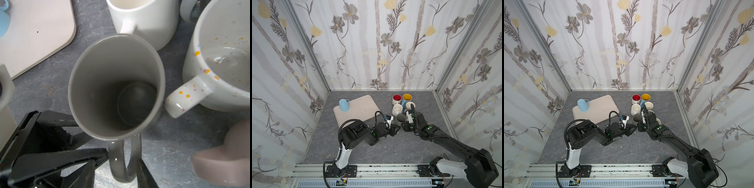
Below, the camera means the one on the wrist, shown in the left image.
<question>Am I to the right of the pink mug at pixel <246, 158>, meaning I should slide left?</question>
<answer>No</answer>
